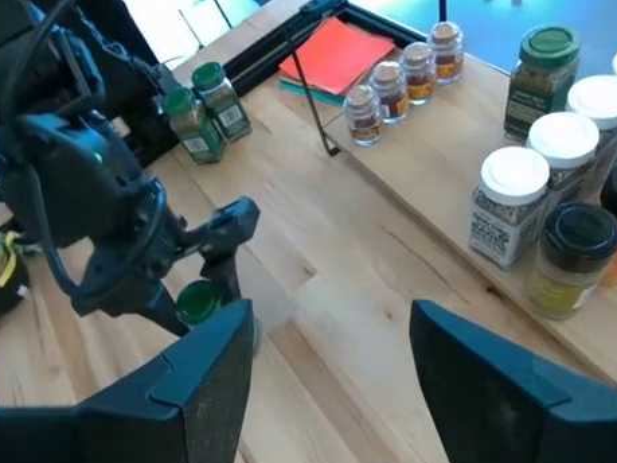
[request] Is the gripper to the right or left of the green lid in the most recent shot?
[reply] left
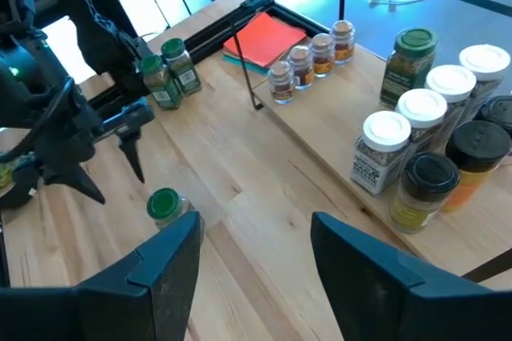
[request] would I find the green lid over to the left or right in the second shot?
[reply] right
